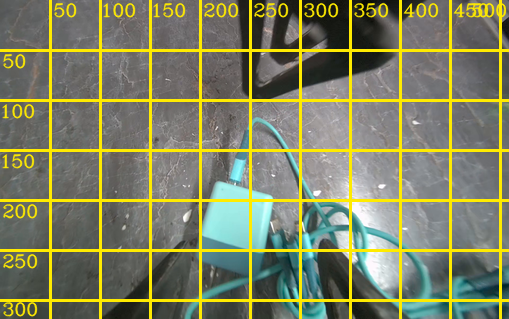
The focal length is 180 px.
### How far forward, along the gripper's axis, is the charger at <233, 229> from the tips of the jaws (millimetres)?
17 mm

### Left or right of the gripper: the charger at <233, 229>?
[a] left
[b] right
[a]

